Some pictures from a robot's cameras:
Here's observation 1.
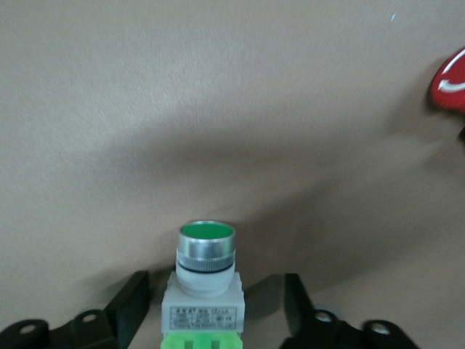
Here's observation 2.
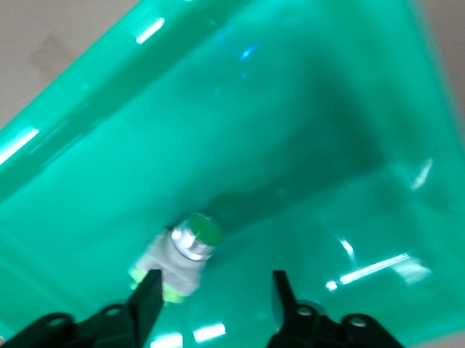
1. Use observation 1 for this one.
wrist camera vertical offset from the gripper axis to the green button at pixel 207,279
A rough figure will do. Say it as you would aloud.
Up two centimetres.
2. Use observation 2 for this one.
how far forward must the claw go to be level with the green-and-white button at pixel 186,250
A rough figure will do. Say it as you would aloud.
Two centimetres.
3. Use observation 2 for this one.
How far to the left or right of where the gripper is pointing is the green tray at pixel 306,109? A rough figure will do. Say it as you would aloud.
Right five centimetres.
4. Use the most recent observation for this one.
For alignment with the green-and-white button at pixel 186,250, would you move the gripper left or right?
Left.
